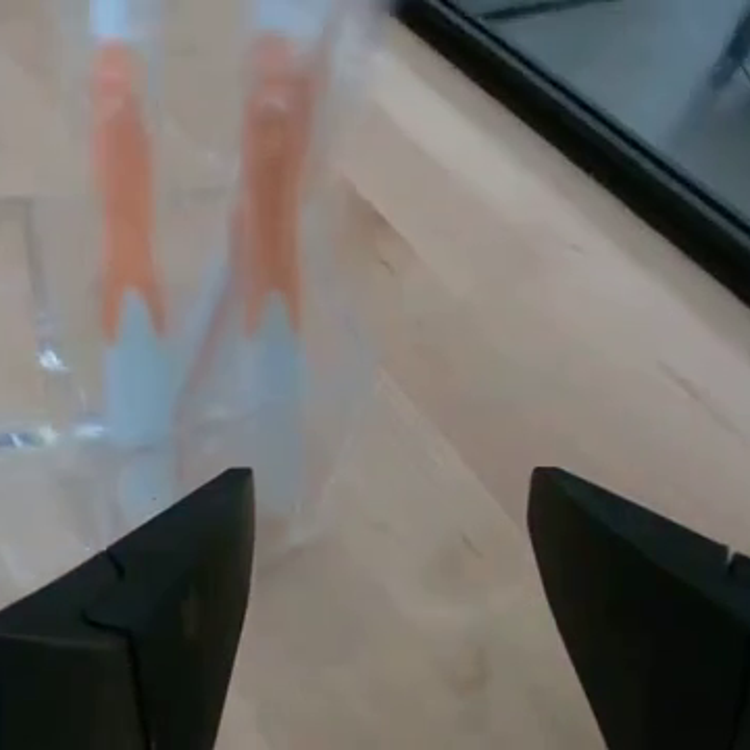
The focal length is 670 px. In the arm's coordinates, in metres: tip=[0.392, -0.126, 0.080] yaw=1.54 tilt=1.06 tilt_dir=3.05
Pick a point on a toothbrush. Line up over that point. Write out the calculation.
Toothbrush: pixel (140, 365)
Where the gripper would land: (333, 651)
Error right in the image ≈ -0.063 m
Error up in the image ≈ 0.083 m
Image right, in the arm's axes = (cos(yaw), sin(yaw)) = (cos(1.54), sin(1.54)) = (0.031, 1.000)
Image up, in the arm's axes = (-sin(yaw), cos(yaw)) = (-1.000, 0.031)
Move = error right × image right + error up × image up = -0.063 × (0.031, 1.000) + 0.083 × (-1.000, 0.031) = (-0.085, -0.060) m
New position = tip + move = (0.392, -0.126) + (-0.085, -0.060) = (0.307, -0.186) m
Distance to move = √((-0.085)² + (-0.060)²) = 0.104 m
Already lined up (within 0.02 m)? 0.104 ≥ 0.02, so no
